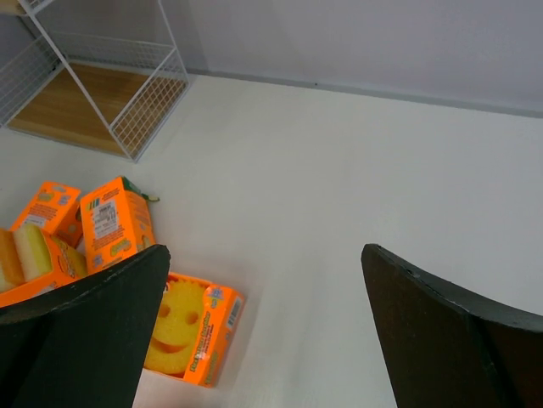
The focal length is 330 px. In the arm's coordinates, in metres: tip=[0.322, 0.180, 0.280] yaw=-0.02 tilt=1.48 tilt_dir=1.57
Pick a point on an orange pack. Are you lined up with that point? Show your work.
Orange pack: at (53, 208)
Going straight down, the gripper lands at: (294, 360)
Gap right in the image ≈ -0.318 m
Gap up in the image ≈ 0.184 m
Image right, in the arm's axes = (cos(yaw), sin(yaw)) = (cos(-0.02), sin(-0.02)) = (1.000, -0.020)
Image up, in the arm's axes = (-sin(yaw), cos(yaw)) = (0.020, 1.000)
Move = gap right · image right + gap up · image up = -0.318 · (1.000, -0.020) + 0.184 · (0.020, 1.000) = (-0.314, 0.190) m
Target = tip + move = (0.322, 0.180) + (-0.314, 0.190) = (0.008, 0.370) m
Length of the move = √((-0.314)² + 0.190²) = 0.367 m
Lined up (within 0.02 m)? 0.367 ≥ 0.02, so no
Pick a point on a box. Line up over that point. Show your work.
Box: at (115, 218)
Going straight down, the gripper lands at: (294, 360)
Gap right in the image ≈ -0.219 m
Gap up in the image ≈ 0.160 m
Image right, in the arm's axes = (cos(yaw), sin(yaw)) = (cos(-0.02), sin(-0.02)) = (1.000, -0.020)
Image up, in the arm's axes = (-sin(yaw), cos(yaw)) = (0.020, 1.000)
Move = gap right · image right + gap up · image up = -0.219 · (1.000, -0.020) + 0.160 · (0.020, 1.000) = (-0.216, 0.164) m
Target = tip + move = (0.322, 0.180) + (-0.216, 0.164) = (0.106, 0.344) m
Length of the move = √((-0.216)² + 0.164²) = 0.271 m
Lined up to begin with (within 0.02 m)? 0.271 ≥ 0.02, so no
